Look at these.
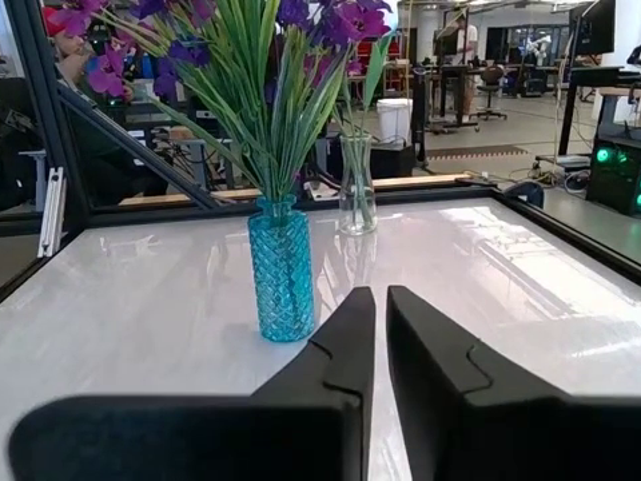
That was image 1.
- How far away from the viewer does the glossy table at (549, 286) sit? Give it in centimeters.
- About 48.1 cm.
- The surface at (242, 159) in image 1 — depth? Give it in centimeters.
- About 36.1 cm.
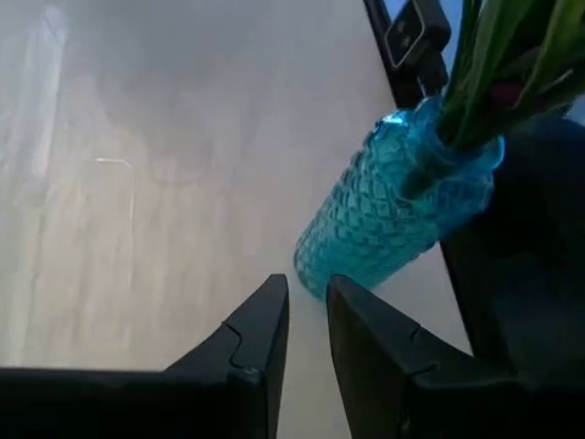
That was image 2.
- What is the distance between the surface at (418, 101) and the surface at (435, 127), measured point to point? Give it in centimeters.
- About 22.9 cm.
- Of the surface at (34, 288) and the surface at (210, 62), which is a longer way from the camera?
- The surface at (210, 62).
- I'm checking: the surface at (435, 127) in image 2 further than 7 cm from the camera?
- Yes.
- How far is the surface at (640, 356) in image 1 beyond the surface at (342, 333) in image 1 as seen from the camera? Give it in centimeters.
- About 29.0 cm.
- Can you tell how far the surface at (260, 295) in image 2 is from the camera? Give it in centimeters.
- About 8.8 cm.
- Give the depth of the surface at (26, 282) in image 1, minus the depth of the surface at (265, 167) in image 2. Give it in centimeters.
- 24.9 cm.
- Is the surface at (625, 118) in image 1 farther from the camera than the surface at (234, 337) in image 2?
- Yes.
